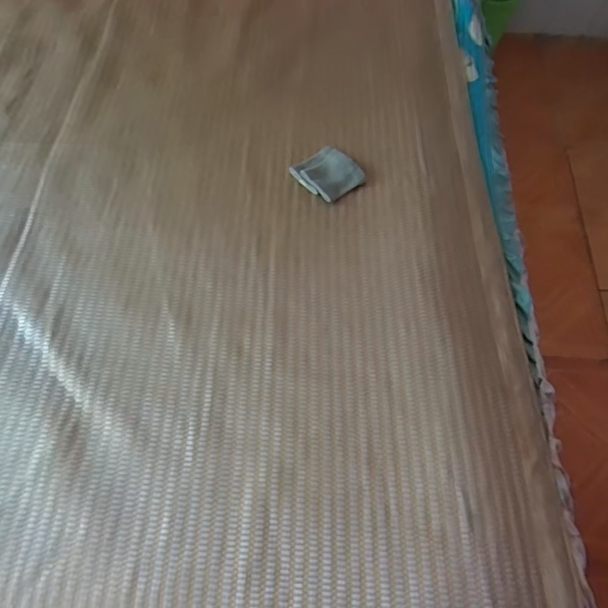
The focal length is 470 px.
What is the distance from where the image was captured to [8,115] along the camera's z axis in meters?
1.028

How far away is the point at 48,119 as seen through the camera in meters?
1.025

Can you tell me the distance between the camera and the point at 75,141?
0.992 metres

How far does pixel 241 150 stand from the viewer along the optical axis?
98.9 cm

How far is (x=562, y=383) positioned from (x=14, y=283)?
1.248 metres

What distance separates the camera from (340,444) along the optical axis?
69.8 cm

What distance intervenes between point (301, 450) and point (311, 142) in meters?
0.643

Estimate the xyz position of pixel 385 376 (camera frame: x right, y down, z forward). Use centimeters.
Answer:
(13.0, 11.5, 74.8)

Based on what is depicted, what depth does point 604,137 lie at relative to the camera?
162.3 centimetres

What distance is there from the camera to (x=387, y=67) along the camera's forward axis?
43.02 inches

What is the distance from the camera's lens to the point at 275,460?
68.4 cm

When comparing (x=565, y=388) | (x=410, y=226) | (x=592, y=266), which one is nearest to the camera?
(x=410, y=226)

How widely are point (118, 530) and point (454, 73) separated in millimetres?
1130

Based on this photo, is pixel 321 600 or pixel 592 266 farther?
pixel 592 266

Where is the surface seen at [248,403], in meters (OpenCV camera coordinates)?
(-0.087, 0.156, 0.730)

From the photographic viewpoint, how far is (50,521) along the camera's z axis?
0.641 metres

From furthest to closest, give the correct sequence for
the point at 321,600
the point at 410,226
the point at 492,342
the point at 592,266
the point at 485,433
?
the point at 592,266 > the point at 410,226 > the point at 492,342 > the point at 485,433 > the point at 321,600

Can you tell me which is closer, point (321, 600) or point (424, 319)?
point (321, 600)

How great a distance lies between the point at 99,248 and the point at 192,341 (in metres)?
0.275

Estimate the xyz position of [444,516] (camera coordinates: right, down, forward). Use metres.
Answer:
(0.192, 0.291, 0.642)

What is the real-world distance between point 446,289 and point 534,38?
4.604ft

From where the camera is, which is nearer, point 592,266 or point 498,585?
point 498,585

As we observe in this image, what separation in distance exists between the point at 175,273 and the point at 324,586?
552 mm
